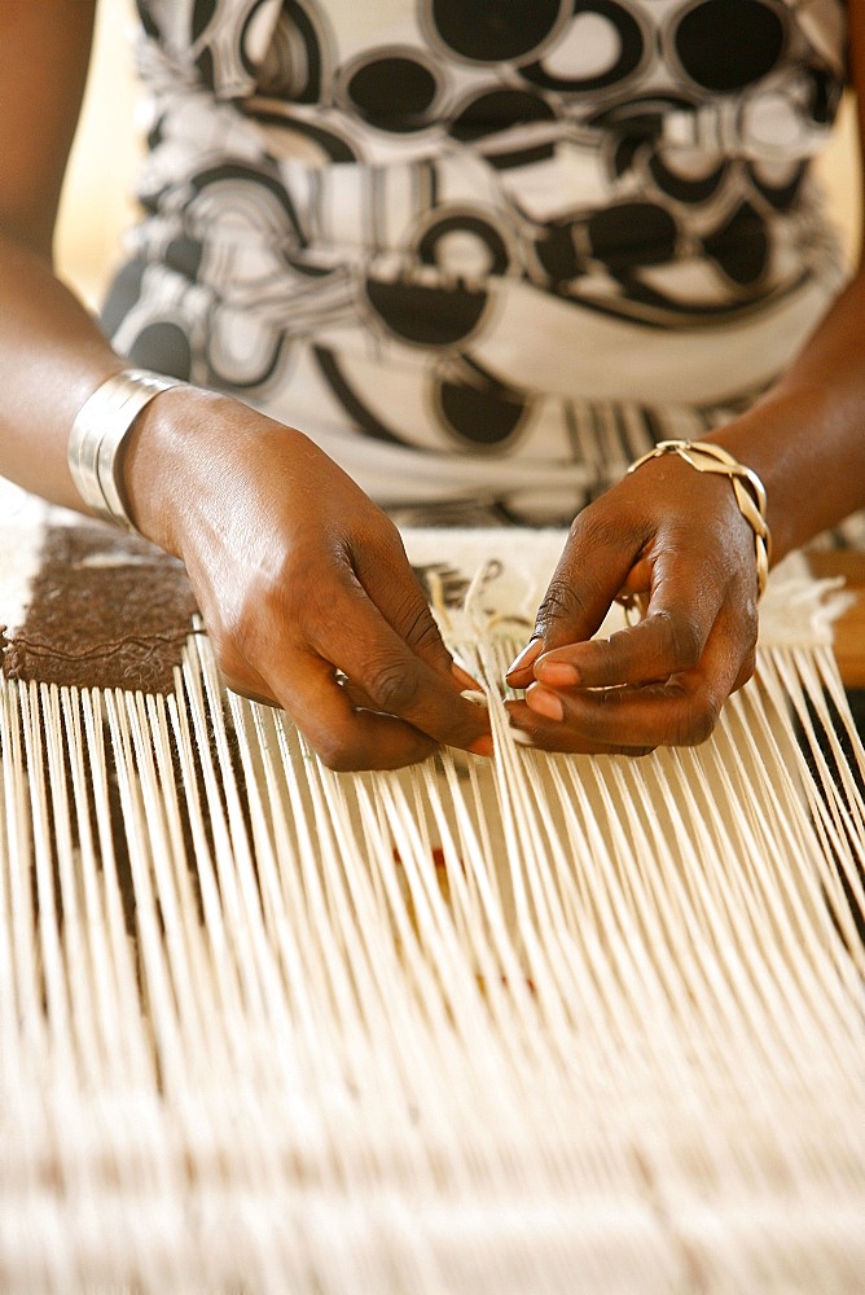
### Work out whether the spot at (x=482, y=242) or the spot at (x=153, y=639) is the more distant one.
the spot at (x=482, y=242)

### Compare the depth of the spot at (x=763, y=736) and the spot at (x=843, y=1022); which is closer to the camera?
the spot at (x=843, y=1022)

### Straight-line distance, the spot at (x=482, y=242) to the silver bangle bracelet at (x=109, y=439)?
27.0 centimetres

### From where this photo was taken, how far away is the silver bangle bracelet at (x=109, y=439)?
66.6 centimetres

